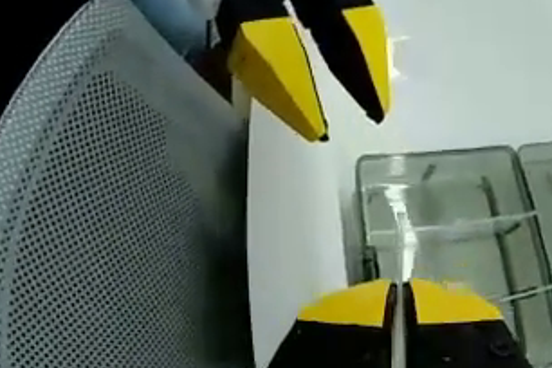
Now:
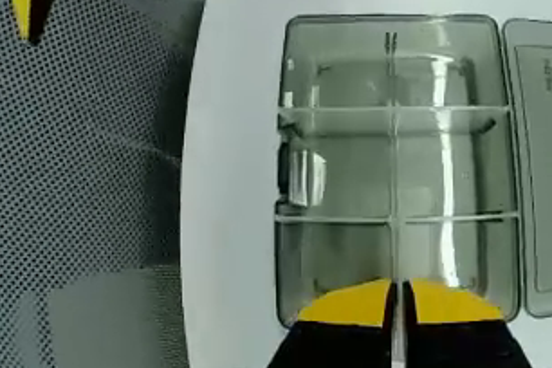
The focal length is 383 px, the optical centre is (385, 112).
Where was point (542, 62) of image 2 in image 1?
[545, 174]
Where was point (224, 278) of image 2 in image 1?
out of view
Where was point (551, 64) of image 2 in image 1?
[551, 174]
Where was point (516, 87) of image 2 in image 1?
[532, 196]
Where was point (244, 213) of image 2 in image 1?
hidden
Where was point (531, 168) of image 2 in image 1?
[550, 253]
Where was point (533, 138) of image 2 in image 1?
[547, 231]
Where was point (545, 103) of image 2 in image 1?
out of view
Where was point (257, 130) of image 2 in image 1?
[322, 251]
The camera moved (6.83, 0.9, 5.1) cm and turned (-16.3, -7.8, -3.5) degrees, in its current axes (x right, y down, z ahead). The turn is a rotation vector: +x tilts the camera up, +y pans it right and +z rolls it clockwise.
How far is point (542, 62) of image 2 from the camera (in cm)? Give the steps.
Match in image 1: (545, 174)
Lens distortion: too large to triangulate
Estimated depth: about 20.8 cm
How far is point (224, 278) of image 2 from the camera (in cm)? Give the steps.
Match in image 1: out of view, so can't triangulate
Estimated depth: about 20.1 cm
